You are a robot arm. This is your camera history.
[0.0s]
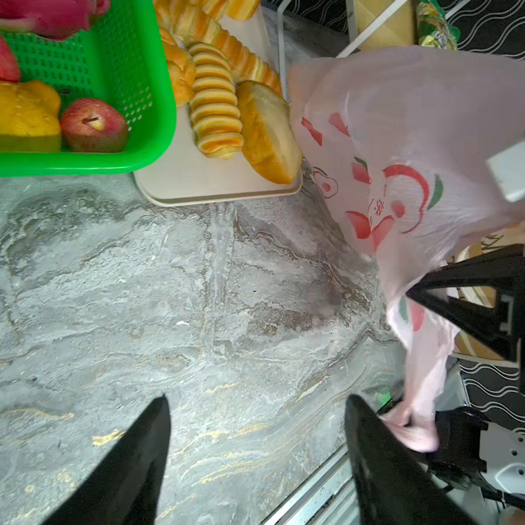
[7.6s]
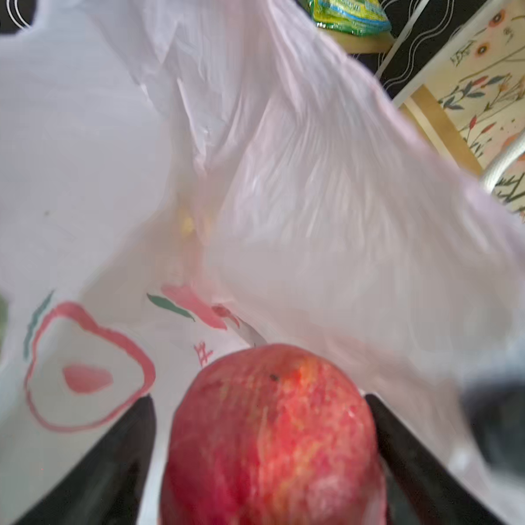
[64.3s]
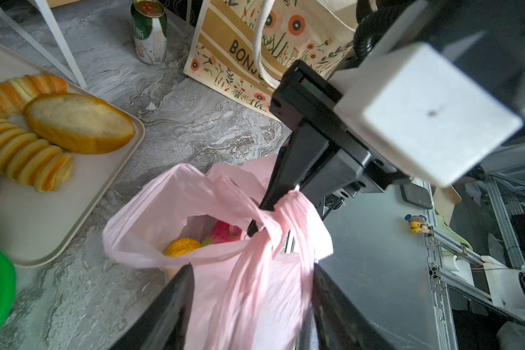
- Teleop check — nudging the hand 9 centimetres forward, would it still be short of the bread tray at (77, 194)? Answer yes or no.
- Yes.
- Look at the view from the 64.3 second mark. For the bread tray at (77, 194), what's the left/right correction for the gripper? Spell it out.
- Left twenty-nine centimetres.
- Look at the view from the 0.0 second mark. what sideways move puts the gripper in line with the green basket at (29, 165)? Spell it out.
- Left sixteen centimetres.
